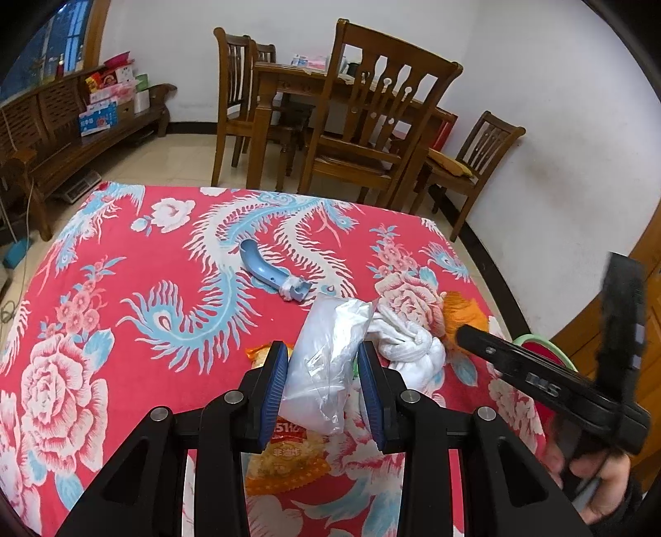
depth to pixel [293, 257] (centimetres) = 25.9
distance from camera to pixel [185, 301] (centimetres) = 19.1
pixel [306, 479] range from camera (centimetres) = 12.0
nearest pick (pixel [368, 295], pixel [272, 458]) = pixel [272, 458]
camera depth of pixel [276, 345] (centimetres) = 11.3
measured distance pixel [306, 479] to pixel [272, 458] (centimetres) = 2.7
